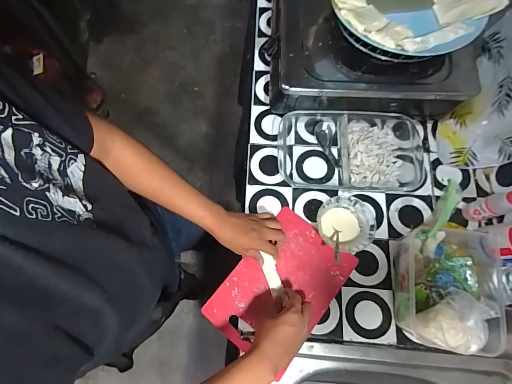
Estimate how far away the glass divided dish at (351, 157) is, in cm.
61.9
